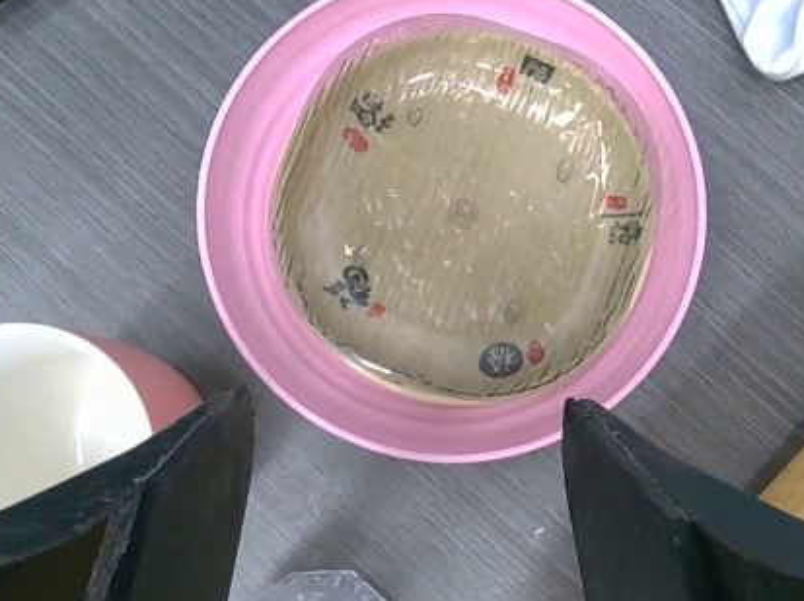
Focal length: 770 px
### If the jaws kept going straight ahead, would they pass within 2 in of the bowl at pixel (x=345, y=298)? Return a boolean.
False

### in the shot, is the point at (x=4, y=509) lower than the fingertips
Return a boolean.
True.

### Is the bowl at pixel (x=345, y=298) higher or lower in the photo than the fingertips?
Higher.

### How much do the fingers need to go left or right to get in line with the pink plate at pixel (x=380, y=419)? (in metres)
Left: 0.013 m.

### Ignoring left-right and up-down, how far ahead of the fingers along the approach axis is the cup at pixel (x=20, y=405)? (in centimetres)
6.8 cm.

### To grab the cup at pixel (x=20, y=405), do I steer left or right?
Left.

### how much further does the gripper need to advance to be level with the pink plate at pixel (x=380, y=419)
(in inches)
3.1 in.

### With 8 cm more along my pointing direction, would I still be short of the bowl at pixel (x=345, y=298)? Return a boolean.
True

